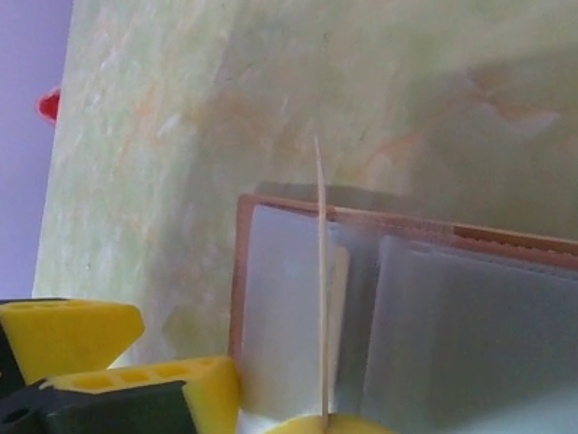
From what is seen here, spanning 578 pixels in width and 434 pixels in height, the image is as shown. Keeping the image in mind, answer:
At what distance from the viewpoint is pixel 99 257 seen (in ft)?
1.224

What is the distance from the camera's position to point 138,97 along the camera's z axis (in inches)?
13.57

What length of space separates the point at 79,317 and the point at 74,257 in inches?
7.08

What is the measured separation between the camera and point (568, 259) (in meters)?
0.105

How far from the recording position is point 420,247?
0.136 meters

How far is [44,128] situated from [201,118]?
0.418 meters

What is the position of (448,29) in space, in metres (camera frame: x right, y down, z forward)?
(0.040, -0.047, 0.142)

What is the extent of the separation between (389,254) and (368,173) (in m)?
0.028

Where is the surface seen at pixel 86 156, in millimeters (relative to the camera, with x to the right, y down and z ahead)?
(-152, -46, 434)

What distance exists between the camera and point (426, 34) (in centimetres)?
14.8

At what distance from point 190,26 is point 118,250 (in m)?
0.138

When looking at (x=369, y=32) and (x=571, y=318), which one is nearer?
(x=571, y=318)

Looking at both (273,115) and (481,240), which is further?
(273,115)

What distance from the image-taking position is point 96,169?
0.405 meters

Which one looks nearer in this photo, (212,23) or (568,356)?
(568,356)

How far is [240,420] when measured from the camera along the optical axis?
7.49 inches

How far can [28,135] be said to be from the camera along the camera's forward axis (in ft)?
1.991

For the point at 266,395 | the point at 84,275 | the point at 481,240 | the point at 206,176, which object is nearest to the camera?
the point at 481,240

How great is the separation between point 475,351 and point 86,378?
0.356 ft

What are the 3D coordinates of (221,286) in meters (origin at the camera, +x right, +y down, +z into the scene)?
(-0.027, 0.028, 0.227)

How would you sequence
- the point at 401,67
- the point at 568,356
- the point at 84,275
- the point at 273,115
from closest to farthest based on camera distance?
the point at 568,356
the point at 401,67
the point at 273,115
the point at 84,275

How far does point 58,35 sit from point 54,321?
1.497 ft

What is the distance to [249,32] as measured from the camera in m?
0.233
